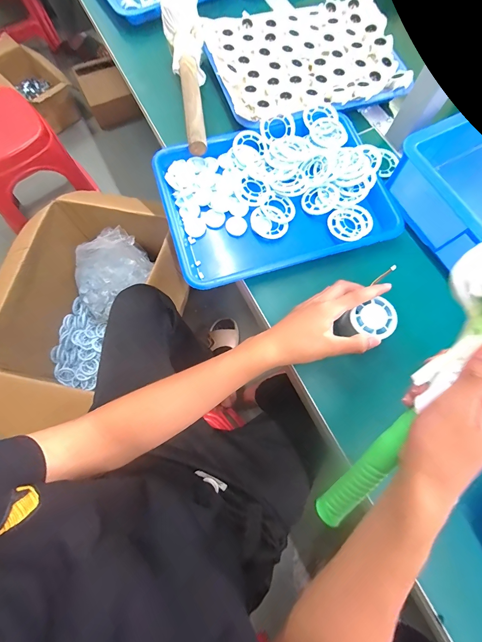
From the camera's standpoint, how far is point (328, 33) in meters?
0.551

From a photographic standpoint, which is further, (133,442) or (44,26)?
(44,26)

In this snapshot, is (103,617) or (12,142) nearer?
(103,617)

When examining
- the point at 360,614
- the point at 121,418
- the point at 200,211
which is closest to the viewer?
the point at 360,614

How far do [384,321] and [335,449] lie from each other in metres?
0.175

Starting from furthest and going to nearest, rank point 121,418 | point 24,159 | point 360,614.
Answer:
point 24,159, point 121,418, point 360,614

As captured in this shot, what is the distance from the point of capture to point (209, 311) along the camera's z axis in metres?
1.183

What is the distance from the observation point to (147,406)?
0.362m

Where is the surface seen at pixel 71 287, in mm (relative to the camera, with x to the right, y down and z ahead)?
(-503, -99, 888)

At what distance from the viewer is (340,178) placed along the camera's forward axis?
1.513 ft

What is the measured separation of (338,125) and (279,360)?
1.340ft

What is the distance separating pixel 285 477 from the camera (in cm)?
52.3

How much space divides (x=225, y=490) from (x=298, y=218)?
462 mm

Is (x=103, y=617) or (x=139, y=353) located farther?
(x=139, y=353)

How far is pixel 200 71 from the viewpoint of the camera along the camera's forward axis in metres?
0.512

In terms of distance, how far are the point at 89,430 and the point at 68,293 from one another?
0.681 m

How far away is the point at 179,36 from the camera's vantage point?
1.622 feet

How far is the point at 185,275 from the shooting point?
0.405m

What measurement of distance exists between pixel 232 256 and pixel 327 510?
1.135ft

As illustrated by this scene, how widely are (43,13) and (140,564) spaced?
217.8 cm

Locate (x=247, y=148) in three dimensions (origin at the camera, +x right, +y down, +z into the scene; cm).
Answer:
(1.0, -28.1, 48.4)

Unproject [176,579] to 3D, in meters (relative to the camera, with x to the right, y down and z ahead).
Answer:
(-0.054, 0.215, 0.258)

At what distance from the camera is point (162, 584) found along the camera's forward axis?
24.8cm
